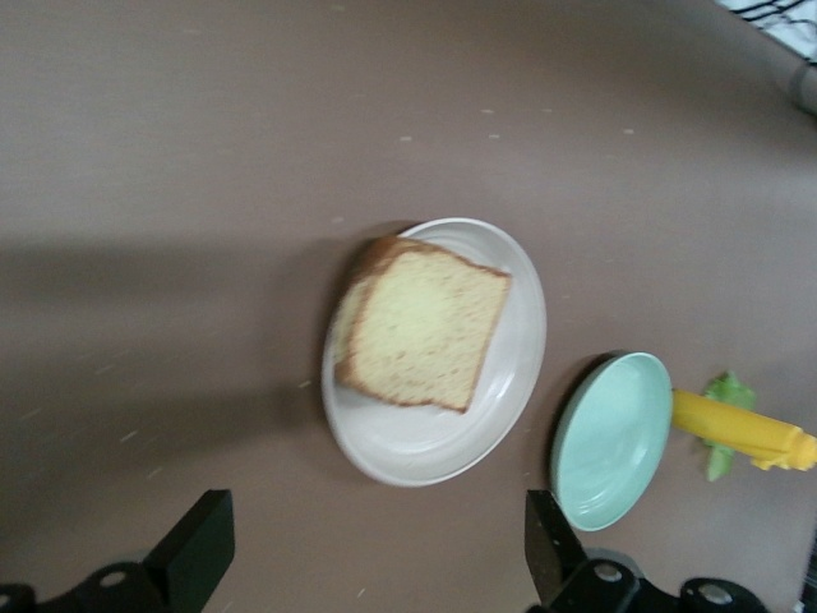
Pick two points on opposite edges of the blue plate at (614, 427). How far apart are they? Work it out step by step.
Physical size ≈ 19.9 cm
Edges: (580, 529), (639, 353)
Size in pixels = sqrt((639 - 580)^2 + (529 - 353)^2) = 186 px
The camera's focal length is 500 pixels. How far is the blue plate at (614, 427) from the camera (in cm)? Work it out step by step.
Depth = focal length * physical size / size in pixels = 500 * 19.9 / 186 = 53.5 cm
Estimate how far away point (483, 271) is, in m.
0.343
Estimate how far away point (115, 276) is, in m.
0.251
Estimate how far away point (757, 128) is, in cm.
62.9
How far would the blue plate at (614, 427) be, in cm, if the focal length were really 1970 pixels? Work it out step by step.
Depth = focal length * physical size / size in pixels = 1970 * 19.9 / 186 = 210.8 cm
